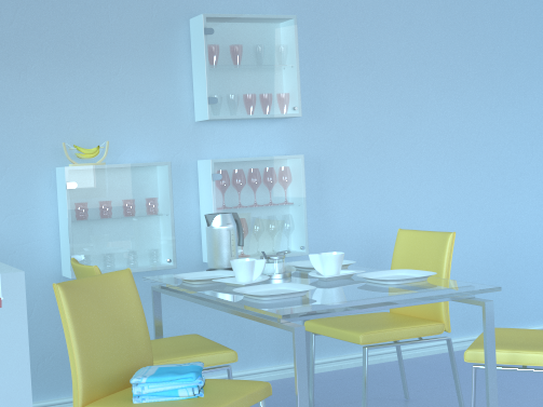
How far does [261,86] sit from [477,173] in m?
1.35

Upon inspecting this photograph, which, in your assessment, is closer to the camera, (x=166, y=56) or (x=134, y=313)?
(x=134, y=313)

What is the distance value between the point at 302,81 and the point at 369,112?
15.2 inches

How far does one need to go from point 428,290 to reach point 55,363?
70.9 inches

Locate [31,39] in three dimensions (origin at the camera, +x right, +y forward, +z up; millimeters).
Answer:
(-982, 3892, 673)

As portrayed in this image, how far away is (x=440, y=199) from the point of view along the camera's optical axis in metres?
4.80

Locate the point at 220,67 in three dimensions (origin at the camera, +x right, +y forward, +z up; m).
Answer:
(-0.22, 4.09, 0.58)

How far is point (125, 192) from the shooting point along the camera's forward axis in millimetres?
3913

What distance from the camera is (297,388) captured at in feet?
8.40

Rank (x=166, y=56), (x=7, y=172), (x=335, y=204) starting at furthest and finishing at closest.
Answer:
(x=335, y=204)
(x=166, y=56)
(x=7, y=172)

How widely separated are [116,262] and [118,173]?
14.4 inches

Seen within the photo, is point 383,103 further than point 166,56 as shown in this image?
Yes

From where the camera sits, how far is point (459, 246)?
4.85m

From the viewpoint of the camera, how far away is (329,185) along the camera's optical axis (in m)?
4.52

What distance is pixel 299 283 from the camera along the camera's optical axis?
318cm

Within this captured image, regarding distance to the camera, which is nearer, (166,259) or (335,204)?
(166,259)

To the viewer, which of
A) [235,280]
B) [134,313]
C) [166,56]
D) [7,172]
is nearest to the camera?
[134,313]

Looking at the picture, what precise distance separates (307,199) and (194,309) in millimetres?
741

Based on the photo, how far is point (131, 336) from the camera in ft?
9.15

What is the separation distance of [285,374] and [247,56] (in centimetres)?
146

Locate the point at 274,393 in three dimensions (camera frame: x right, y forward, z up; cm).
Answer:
(1, 413, -82)

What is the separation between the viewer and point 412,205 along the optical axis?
15.5ft

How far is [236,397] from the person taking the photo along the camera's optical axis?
2.54 metres
